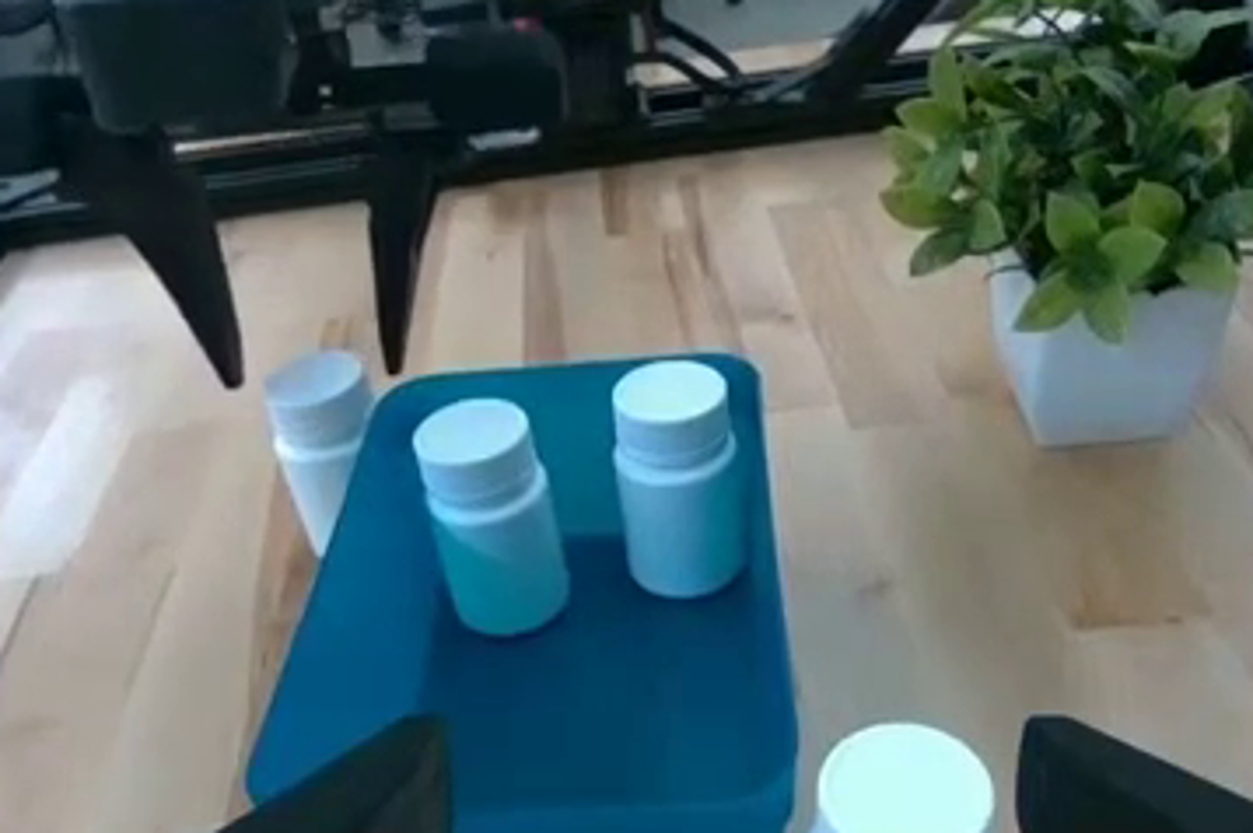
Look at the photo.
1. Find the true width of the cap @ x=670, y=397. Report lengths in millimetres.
Just about 34 millimetres.
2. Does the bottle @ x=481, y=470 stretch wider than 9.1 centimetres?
nope
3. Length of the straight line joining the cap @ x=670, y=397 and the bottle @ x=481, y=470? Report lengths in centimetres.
About 6.2 centimetres apart.
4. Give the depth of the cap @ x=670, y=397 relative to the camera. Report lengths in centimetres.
34.9 centimetres, roughly.
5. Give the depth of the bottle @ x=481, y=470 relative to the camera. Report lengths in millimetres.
The camera is 337 millimetres from the bottle @ x=481, y=470.
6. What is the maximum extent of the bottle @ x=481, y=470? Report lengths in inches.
I'd guess 3.1 inches.
